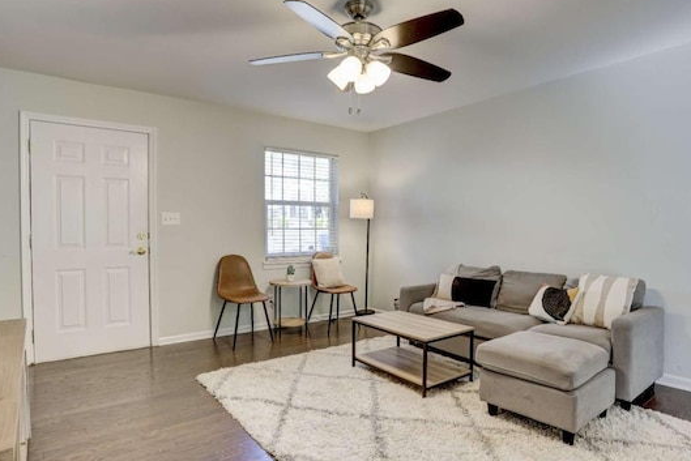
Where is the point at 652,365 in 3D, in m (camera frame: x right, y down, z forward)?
(2.07, 0.91, 2.74)

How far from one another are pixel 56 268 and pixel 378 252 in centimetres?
346

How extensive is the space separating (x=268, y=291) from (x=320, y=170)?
162cm

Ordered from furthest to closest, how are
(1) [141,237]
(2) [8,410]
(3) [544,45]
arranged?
(1) [141,237]
(3) [544,45]
(2) [8,410]

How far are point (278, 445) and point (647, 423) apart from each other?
212 centimetres

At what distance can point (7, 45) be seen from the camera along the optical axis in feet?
9.75

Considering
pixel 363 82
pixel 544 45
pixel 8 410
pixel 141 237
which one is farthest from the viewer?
pixel 141 237

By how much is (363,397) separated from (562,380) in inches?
48.9

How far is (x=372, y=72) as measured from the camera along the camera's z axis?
2.27 m

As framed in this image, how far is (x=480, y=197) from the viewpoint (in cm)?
426

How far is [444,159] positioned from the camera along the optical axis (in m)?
4.61

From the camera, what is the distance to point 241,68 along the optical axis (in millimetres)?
3351

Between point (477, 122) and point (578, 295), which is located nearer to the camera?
point (578, 295)

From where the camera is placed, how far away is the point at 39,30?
275 centimetres

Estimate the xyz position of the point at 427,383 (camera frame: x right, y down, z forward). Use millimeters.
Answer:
(563, 1042, 2810)

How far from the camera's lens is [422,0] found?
91.1 inches

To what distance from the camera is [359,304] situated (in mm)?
5514

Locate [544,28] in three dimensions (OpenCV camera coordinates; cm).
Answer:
(126, -128, 263)

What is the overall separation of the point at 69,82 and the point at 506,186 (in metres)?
4.03

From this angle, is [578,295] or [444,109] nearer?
[578,295]

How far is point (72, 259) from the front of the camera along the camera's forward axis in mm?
3741

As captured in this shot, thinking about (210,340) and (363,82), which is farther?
(210,340)

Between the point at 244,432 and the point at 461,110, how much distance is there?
3641 mm
